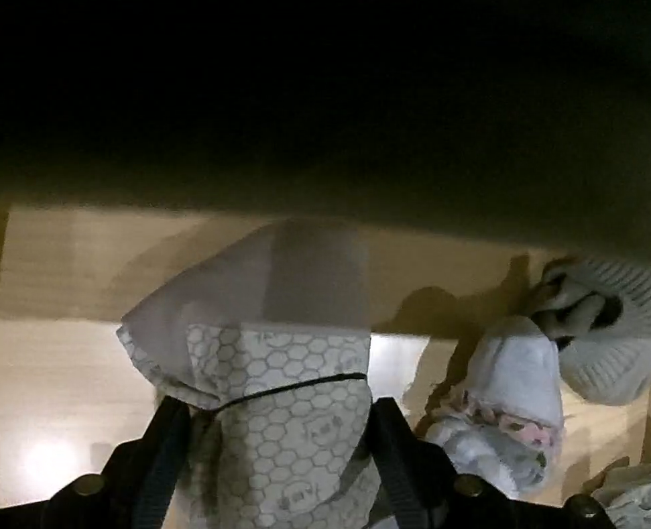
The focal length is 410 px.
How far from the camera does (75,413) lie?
12.0 centimetres

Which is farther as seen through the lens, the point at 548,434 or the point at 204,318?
the point at 548,434

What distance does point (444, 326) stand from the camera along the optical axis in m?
0.157

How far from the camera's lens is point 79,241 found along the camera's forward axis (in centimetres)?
13.1

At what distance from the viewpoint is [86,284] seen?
0.130 meters

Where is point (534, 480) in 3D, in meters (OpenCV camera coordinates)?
(0.075, 0.072, 0.116)

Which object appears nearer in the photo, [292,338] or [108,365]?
[292,338]

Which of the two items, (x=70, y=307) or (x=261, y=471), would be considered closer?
(x=261, y=471)

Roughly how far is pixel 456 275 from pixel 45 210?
0.163 m

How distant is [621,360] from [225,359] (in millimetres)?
165

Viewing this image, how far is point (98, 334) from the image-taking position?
12.8 centimetres

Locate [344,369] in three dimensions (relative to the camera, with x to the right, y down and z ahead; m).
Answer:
(0.005, 0.025, 0.097)

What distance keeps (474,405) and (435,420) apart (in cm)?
2.2

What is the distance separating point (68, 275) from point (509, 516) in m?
0.152

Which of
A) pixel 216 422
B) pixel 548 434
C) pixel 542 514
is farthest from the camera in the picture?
pixel 548 434

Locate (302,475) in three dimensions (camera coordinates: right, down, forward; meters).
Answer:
(-0.004, 0.050, 0.088)

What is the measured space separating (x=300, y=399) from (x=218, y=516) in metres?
0.039

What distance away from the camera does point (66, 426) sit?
118 mm

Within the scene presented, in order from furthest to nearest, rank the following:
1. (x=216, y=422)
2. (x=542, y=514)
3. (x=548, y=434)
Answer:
1. (x=548, y=434)
2. (x=216, y=422)
3. (x=542, y=514)

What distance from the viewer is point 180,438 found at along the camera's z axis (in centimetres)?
9.3

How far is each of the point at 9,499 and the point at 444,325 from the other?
0.188 metres

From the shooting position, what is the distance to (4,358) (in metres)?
0.116

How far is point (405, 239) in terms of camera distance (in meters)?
0.159
